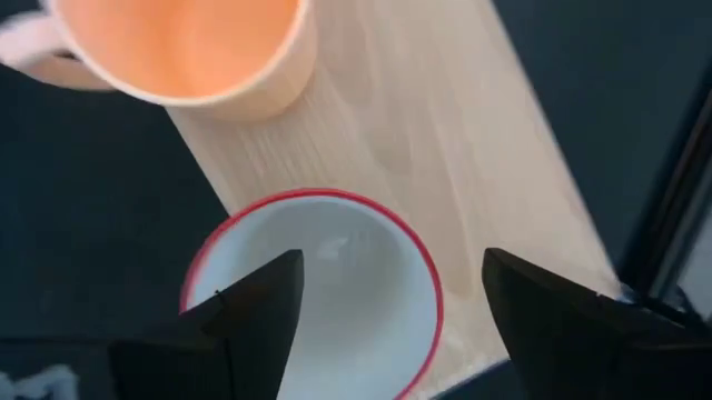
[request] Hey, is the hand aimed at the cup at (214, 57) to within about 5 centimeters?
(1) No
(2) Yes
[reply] 1
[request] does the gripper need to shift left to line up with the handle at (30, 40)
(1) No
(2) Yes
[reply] 2
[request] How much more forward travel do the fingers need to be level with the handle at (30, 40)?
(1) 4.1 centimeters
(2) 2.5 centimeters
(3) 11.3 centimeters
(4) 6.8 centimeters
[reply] 1
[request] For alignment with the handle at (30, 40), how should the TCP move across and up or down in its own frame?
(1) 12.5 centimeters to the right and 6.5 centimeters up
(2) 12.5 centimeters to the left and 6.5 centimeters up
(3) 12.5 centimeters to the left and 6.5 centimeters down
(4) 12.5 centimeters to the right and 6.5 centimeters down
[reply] 2
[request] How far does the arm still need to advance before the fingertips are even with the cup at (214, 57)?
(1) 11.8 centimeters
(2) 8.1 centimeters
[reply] 1
